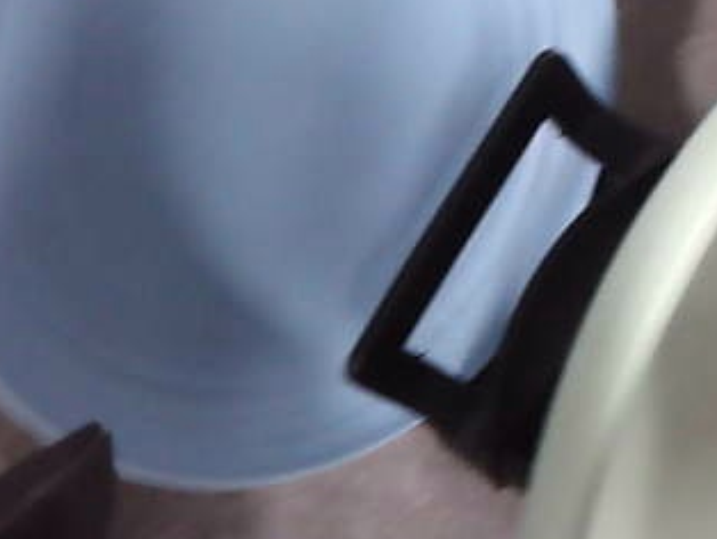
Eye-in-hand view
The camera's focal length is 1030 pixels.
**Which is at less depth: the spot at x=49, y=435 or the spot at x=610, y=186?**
spot at x=49, y=435

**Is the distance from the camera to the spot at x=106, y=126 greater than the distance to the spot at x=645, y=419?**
Yes

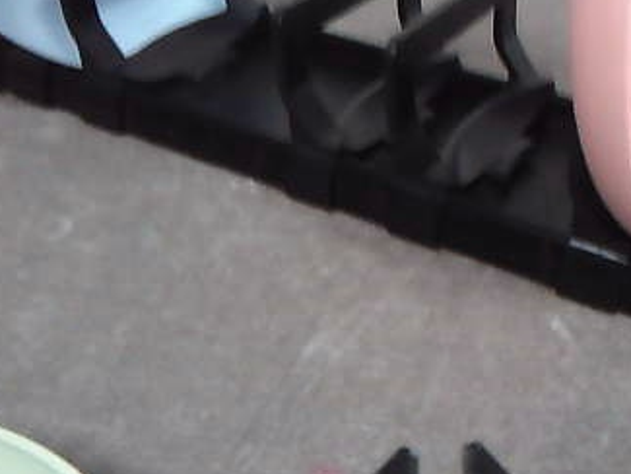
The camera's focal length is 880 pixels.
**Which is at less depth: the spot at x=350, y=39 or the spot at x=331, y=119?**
spot at x=331, y=119

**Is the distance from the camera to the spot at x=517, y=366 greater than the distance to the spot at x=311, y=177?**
No

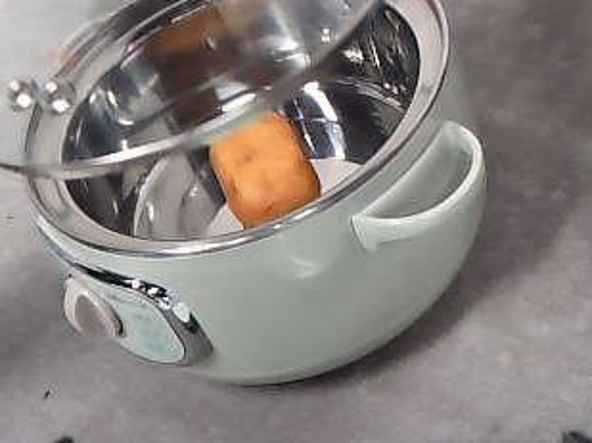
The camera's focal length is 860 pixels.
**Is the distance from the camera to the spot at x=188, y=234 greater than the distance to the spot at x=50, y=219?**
Yes

